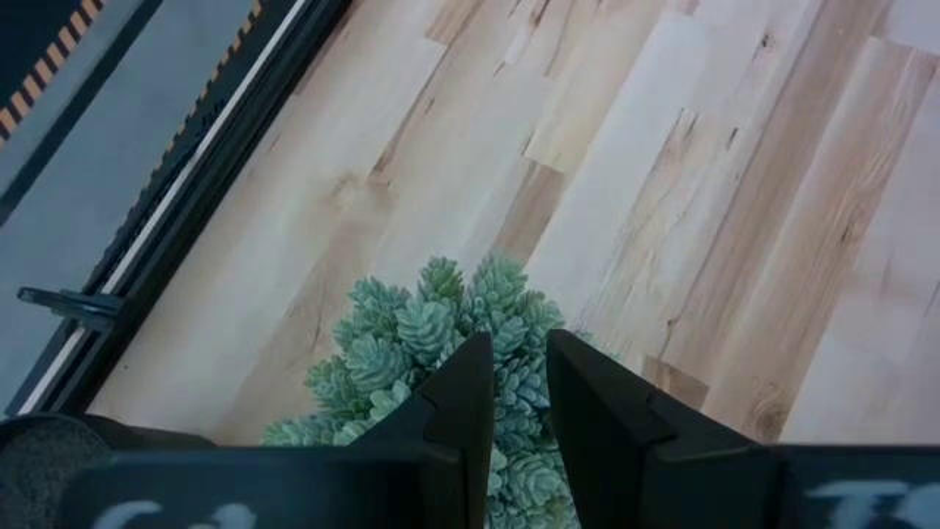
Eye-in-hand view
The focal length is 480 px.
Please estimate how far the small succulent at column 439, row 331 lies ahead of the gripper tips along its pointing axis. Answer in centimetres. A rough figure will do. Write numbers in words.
Six centimetres
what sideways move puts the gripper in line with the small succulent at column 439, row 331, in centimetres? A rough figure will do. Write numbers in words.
Left: two centimetres
